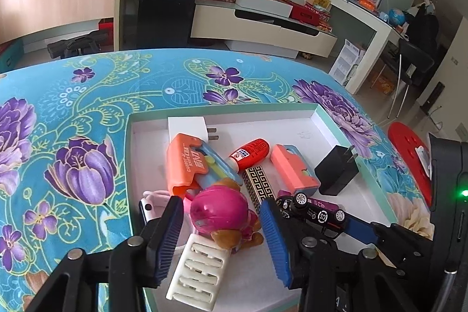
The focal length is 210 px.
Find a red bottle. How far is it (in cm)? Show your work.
Pixel: (255, 151)
Opposite edges: (243, 146), (254, 165)
Apparent size = sqrt((254 - 243)^2 + (165 - 146)^2) = 22 px
Real size: about 2.5 cm
Distance = focal length * real size / apparent size = 210 * 2.5 / 22 = 23.9 cm
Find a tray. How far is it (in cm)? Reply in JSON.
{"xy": [304, 126], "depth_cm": 31.6}
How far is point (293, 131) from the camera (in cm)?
30.1
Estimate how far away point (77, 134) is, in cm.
21.8
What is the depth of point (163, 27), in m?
1.065
